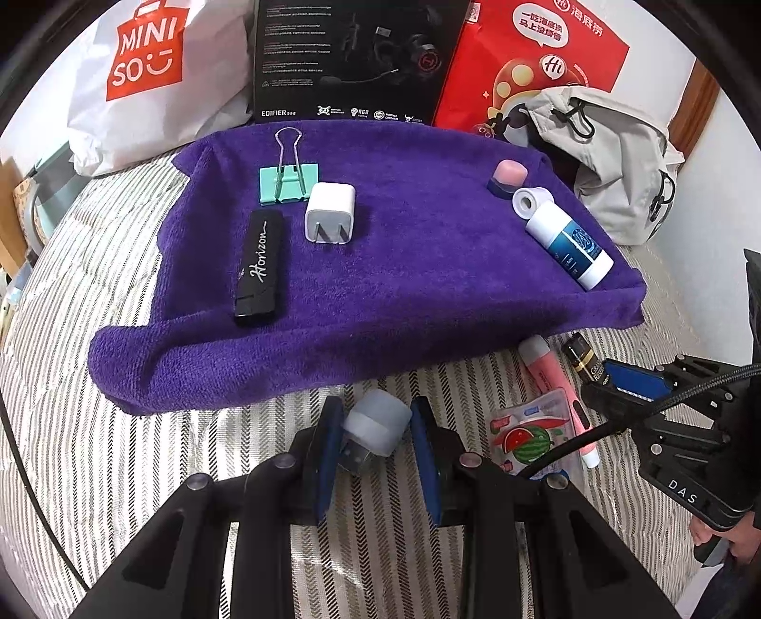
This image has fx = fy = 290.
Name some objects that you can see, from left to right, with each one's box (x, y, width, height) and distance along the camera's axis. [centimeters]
purple towel: [88, 120, 557, 294], 17.4 cm
black lighter: [234, 208, 49, 118], 13.3 cm
mint green binder clip: [259, 127, 59, 79], 17.5 cm
white power adapter: [304, 182, 51, 62], 15.1 cm
white power adapter: [339, 389, 73, 86], 10.6 cm
pink eraser: [492, 160, 36, 28], 21.3 cm
white tape roll: [512, 187, 42, 33], 21.9 cm
pink marker: [518, 335, 82, 134], 14.2 cm

